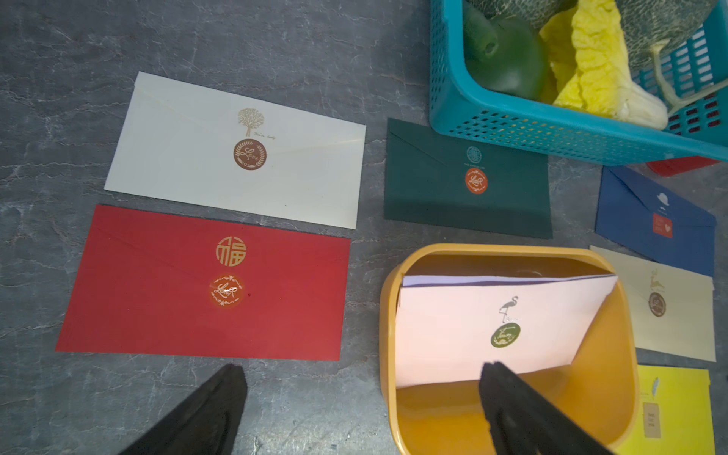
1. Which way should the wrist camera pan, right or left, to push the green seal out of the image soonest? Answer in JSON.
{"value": "left"}
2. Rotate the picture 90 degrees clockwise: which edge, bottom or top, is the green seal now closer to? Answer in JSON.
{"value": "bottom"}
